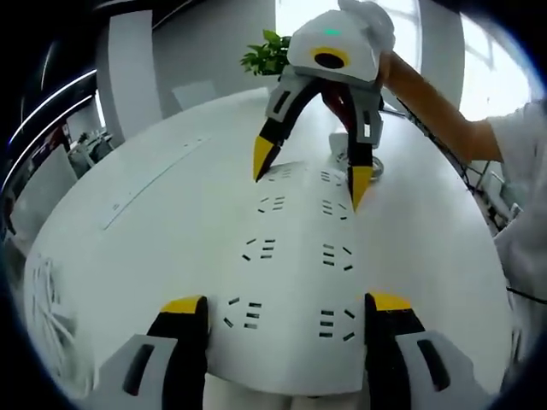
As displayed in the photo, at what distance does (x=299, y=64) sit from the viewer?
11.7 cm

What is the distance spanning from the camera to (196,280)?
132mm

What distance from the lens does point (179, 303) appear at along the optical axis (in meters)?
0.082

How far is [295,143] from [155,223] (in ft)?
0.861

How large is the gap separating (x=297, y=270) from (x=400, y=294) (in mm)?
96

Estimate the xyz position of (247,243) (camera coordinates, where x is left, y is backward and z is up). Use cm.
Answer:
(2.2, -11.6, -2.0)

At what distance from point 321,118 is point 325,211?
416 mm

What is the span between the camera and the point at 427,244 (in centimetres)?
14.5

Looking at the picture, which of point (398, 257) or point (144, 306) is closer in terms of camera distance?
point (144, 306)

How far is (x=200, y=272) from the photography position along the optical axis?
0.449ft

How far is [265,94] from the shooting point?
883mm

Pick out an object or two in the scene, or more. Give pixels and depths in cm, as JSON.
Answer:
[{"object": "round white desk", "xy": [154, 222], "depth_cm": 18.0}, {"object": "white power strip", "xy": [295, 256], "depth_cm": 10.5}]

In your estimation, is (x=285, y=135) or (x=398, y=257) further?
(x=285, y=135)

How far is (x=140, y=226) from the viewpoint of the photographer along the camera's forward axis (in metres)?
0.175

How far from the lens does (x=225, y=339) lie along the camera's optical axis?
0.073 meters

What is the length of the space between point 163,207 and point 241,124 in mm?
319

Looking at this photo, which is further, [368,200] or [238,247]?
[368,200]

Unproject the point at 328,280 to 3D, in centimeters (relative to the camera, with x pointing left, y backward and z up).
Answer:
(-2.7, -9.6, -3.9)
